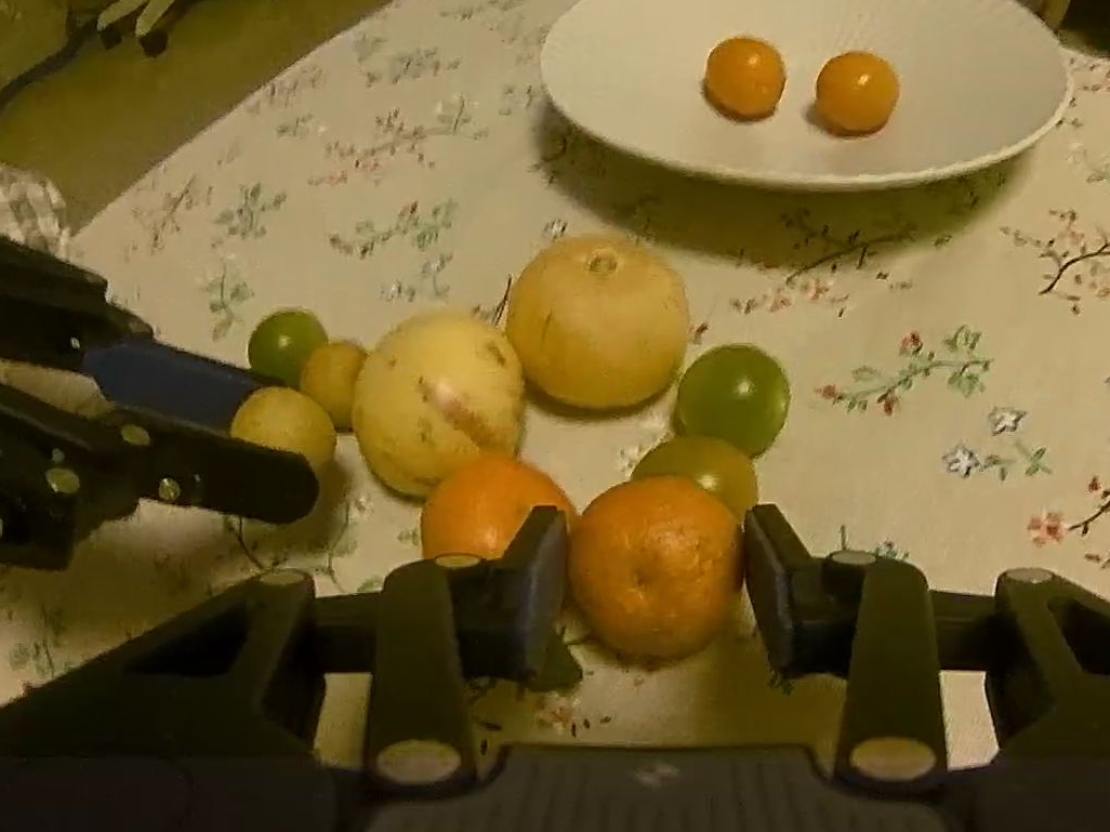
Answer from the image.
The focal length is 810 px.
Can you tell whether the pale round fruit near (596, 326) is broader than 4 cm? yes
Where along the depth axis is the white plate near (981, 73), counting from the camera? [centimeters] Around 30.4 cm.
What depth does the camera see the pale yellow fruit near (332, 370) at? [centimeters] It's roughly 22.7 cm from the lens.
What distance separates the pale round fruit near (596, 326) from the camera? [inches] The camera is 8.3 in from the pale round fruit near (596, 326).
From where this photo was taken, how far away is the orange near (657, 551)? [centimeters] Maybe 14.3 cm.
